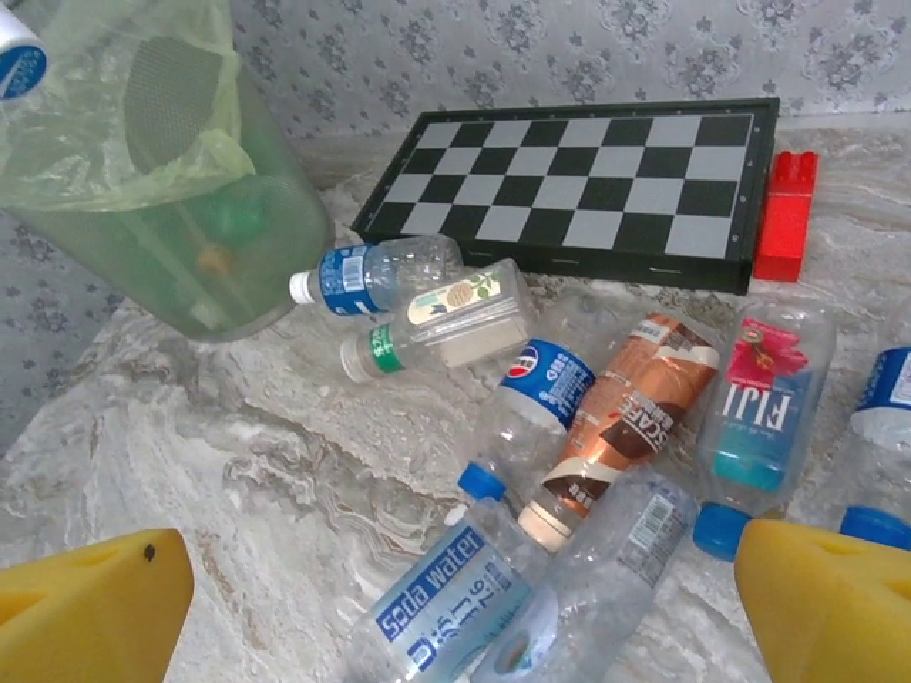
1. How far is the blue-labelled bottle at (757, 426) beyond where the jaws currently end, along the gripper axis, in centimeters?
around 18.9 cm
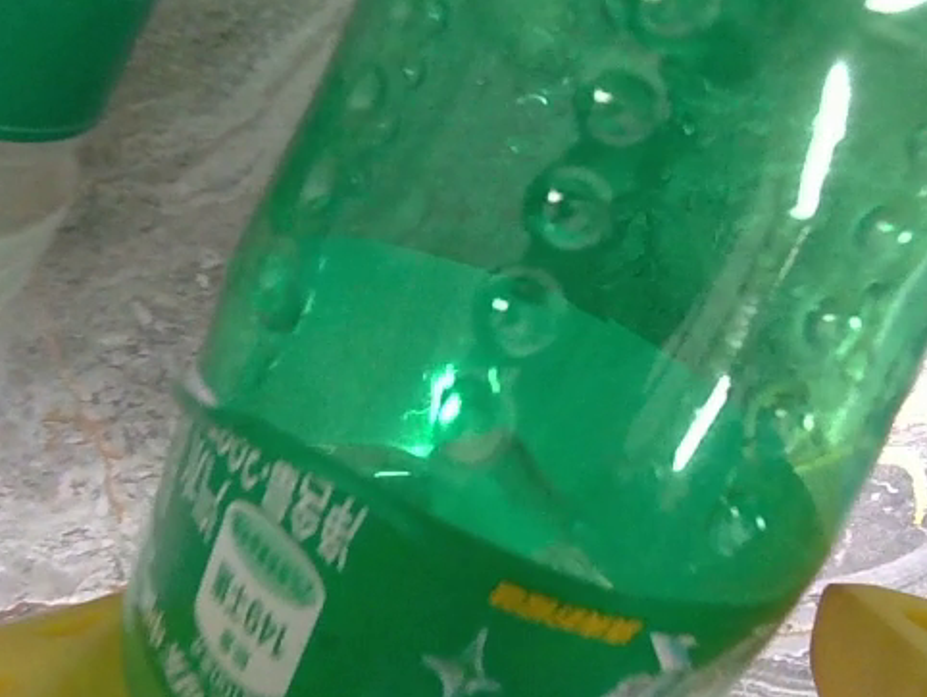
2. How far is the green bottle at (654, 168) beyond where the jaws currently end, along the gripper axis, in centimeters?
around 1.9 cm
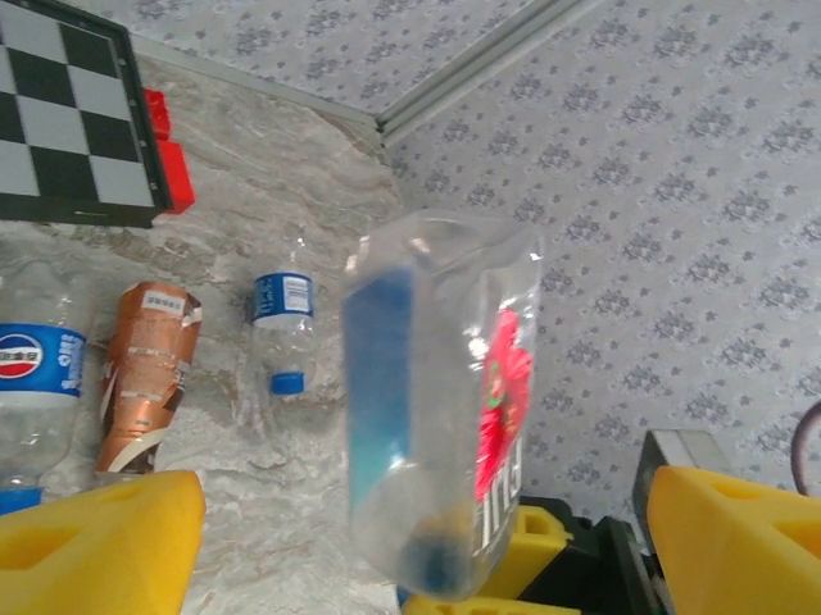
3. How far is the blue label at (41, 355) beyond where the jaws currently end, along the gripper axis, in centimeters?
around 18.8 cm
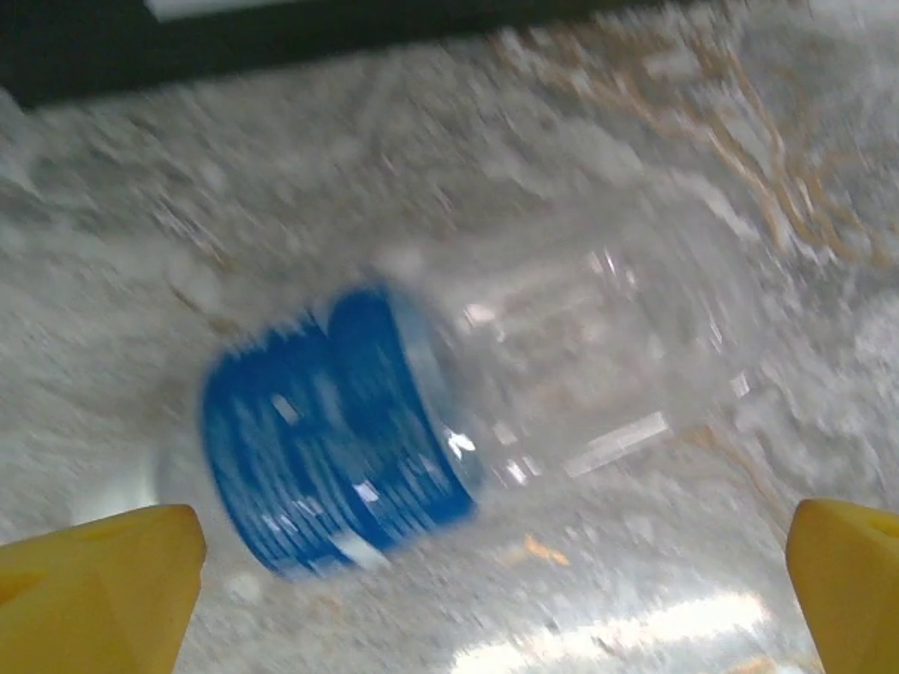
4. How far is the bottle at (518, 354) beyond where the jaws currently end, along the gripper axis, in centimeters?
around 8.9 cm
